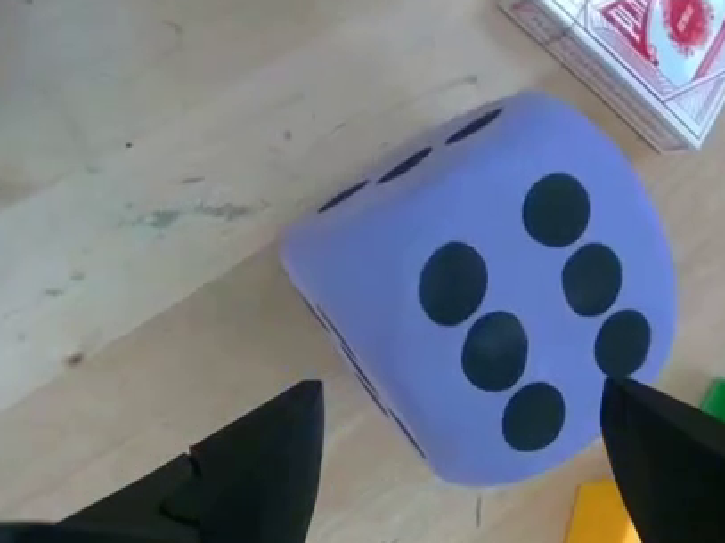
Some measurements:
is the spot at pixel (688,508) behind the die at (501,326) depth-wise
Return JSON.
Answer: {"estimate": false}
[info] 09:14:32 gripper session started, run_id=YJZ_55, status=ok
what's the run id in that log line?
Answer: YJZ_55
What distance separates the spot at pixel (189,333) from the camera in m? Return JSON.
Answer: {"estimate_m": 0.181}
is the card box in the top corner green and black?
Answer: no, it's red and white
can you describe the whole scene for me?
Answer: a big purple-blue foam-looking die with black dots sits on a worn, light wooden surface, with two dark gripper fingers reaching in from the bottom. a red and white card box is in the top right corner. bits of something yellow and something green peek out at the lower right.
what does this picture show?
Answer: a robot gripper's dark fingers near a large purple-blue die on a wooden surface, with a red and white card box in the corner.
